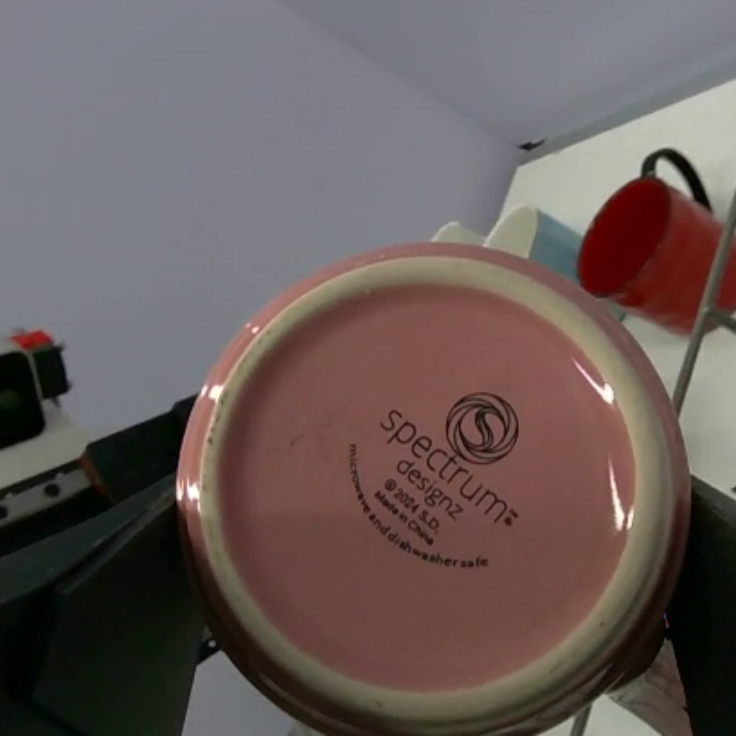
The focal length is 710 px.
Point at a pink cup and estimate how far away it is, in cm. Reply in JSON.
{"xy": [434, 474], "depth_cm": 11.1}
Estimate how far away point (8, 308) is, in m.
0.694
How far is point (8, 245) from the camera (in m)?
0.691
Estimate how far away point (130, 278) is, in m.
0.739
